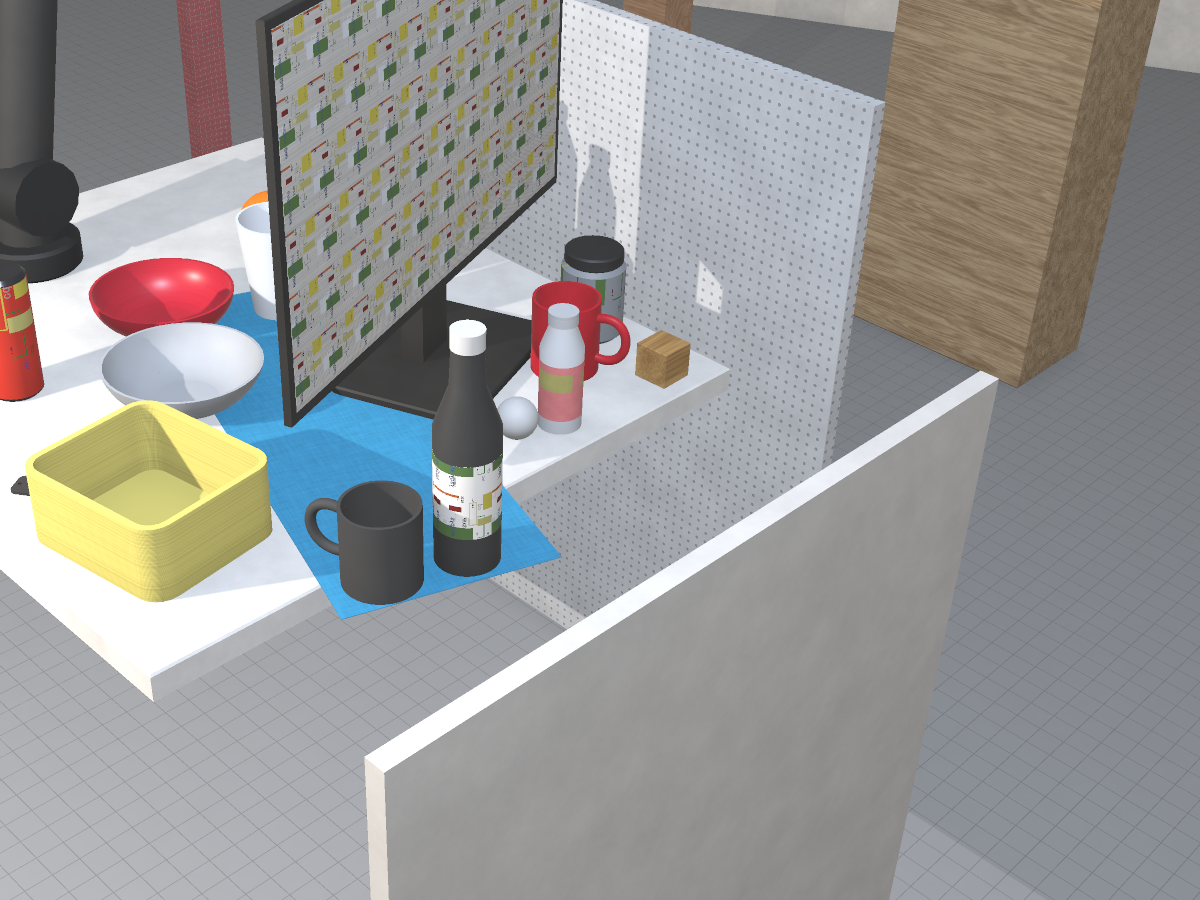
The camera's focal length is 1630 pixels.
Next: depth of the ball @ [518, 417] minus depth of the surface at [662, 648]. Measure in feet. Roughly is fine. 1
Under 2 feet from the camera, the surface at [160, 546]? no
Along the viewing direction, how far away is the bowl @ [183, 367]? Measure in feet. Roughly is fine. 5
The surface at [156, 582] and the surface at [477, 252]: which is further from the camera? surface at [477, 252]
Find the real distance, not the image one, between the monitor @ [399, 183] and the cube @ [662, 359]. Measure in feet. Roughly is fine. 1
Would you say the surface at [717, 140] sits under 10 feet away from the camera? yes
